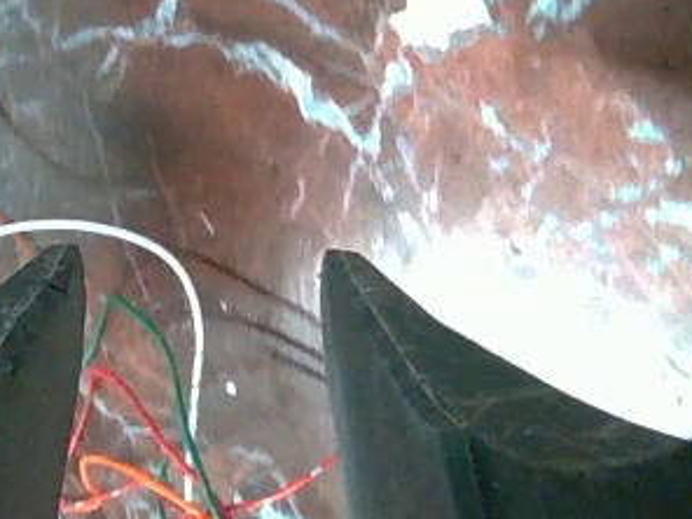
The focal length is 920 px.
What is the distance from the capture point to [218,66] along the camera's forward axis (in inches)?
8.81

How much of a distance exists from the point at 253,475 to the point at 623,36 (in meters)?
0.158

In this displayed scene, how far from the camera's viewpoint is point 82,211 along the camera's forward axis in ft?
0.888

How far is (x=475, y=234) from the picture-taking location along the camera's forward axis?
20.2 centimetres

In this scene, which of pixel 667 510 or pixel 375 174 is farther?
pixel 375 174

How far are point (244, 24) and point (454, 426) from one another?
0.158m

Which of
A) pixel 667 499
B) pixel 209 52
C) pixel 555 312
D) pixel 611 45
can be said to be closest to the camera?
pixel 667 499

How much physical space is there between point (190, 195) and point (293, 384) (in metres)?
0.157

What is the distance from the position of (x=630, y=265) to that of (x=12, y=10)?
0.185m

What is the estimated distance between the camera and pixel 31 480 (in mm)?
103

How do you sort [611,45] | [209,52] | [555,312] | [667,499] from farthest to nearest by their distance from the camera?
[209,52] → [555,312] → [611,45] → [667,499]

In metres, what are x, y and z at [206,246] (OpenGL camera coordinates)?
(-0.038, 0.004, -0.247)

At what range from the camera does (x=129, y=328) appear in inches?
10.85

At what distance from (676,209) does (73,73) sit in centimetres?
16.3

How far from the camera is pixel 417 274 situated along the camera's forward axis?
213mm

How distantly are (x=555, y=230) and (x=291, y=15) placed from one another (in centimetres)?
7.5

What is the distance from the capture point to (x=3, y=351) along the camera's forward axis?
0.094m

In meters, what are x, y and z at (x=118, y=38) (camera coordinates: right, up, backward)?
(-0.062, 0.060, -0.239)

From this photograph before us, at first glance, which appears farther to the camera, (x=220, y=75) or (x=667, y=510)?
(x=220, y=75)

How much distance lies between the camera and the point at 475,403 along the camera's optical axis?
0.282 ft

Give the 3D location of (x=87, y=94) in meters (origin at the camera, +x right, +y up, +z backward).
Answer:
(-0.074, 0.047, -0.253)

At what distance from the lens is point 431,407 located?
8.3 centimetres

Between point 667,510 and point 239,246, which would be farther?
point 239,246
